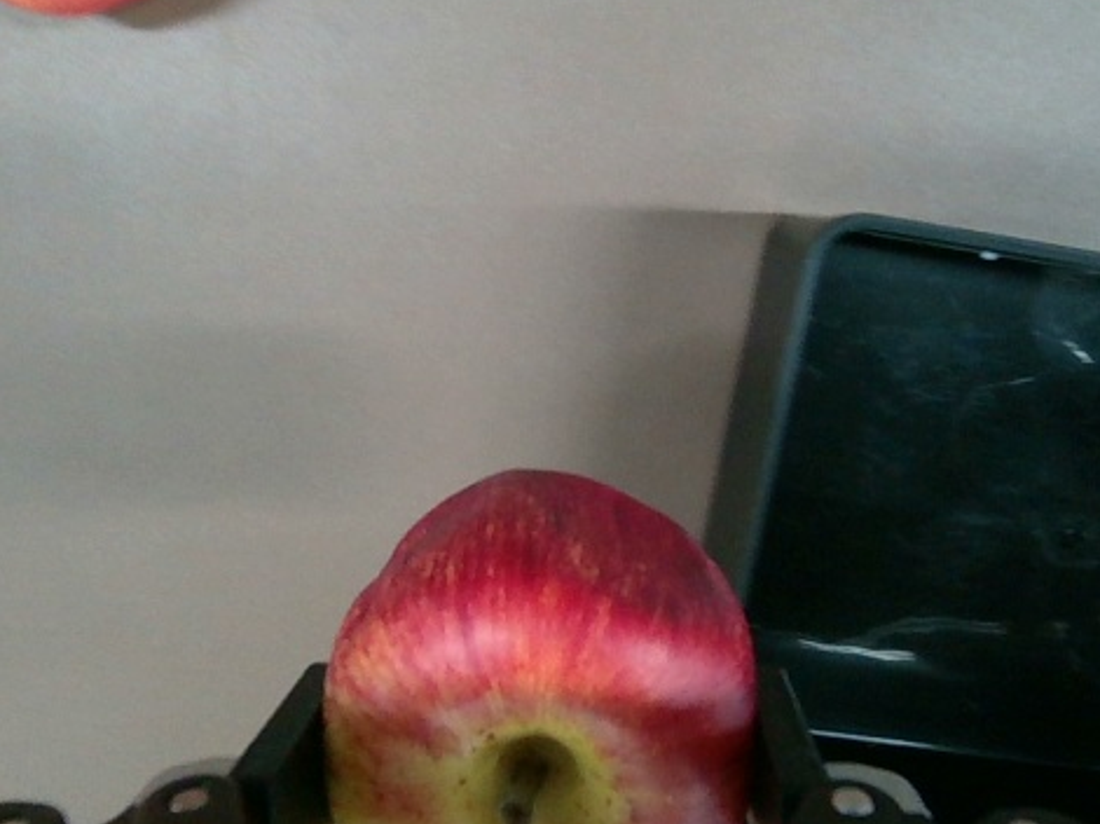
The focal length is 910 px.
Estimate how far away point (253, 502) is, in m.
0.373
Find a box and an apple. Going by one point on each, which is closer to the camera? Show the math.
Box: pixel (1028, 504), depth ≈ 37.3 cm
Apple: pixel (539, 687), depth ≈ 12.3 cm
Depths: 12.3 < 37.3
Closer to the camera: apple
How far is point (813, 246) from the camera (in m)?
0.247
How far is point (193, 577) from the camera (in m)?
0.383
